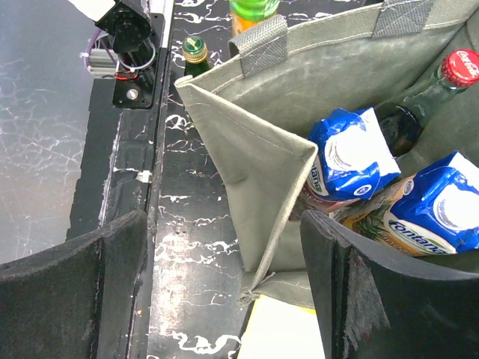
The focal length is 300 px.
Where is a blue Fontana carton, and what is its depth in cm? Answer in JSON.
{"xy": [424, 216], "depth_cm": 24.5}
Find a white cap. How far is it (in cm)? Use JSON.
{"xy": [456, 206], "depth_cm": 22.5}
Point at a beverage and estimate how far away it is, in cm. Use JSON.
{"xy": [403, 115], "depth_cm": 27.0}
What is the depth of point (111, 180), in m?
0.480
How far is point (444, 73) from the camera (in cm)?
21.2
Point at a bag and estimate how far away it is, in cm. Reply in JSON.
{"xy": [409, 39], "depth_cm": 23.6}
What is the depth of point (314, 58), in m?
0.244
